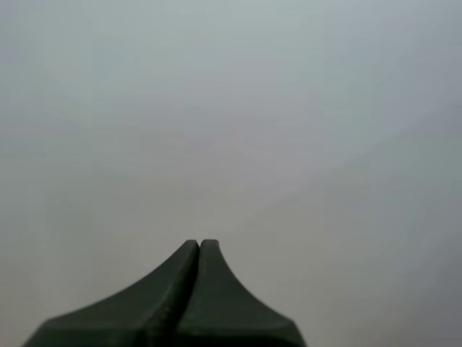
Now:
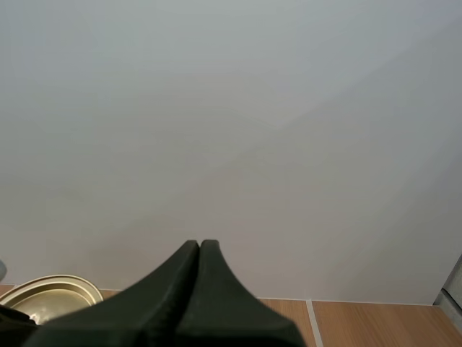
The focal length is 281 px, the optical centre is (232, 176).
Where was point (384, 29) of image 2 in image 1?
[391, 101]
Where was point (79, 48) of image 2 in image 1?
[49, 111]
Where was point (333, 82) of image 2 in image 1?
[335, 155]
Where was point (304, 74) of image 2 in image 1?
[302, 145]
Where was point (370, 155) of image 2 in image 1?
[377, 232]
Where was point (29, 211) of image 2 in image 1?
out of view
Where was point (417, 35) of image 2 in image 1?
[428, 108]
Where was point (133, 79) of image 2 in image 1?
[109, 145]
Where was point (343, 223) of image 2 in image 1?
[347, 304]
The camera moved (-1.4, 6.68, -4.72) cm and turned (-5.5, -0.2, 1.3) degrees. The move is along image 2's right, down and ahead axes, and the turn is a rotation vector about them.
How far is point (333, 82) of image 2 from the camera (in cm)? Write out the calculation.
Match in image 1: (335, 155)
Lens distortion: small
Corrected for the turn = (335, 155) rotated by (5.5, 0.2, -1.3) degrees = (337, 125)
Parallax in y = 125 − 82 = 43 px
Pixels from centre = 125 − 176 = -51 px
Depth = (focal length × move down − pixels from centre × move ahead) ÷ parallax = (281 × 6.68 − (-51) × (-4.72)) ÷ 43 = (1877.08 − 240.72) ÷ 43 = 1636.36 ÷ 43 = 38.1 cm
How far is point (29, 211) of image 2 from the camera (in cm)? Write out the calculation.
Match in image 1: out of view, so can't triangulate
Depth by eye ≈ 49.4 cm
